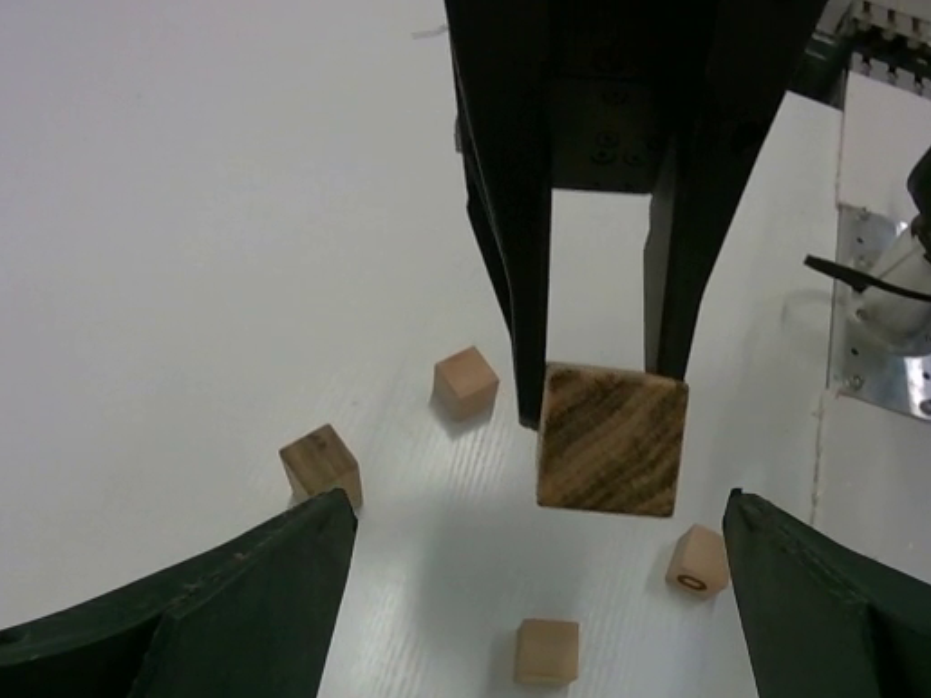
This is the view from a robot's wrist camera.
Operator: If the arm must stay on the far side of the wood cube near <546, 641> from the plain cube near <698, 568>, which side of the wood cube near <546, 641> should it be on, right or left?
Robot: left
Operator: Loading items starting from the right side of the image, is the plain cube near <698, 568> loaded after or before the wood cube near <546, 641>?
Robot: before
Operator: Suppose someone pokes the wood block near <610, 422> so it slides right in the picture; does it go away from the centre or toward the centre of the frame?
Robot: away from the centre
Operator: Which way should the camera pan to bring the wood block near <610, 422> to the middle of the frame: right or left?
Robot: right
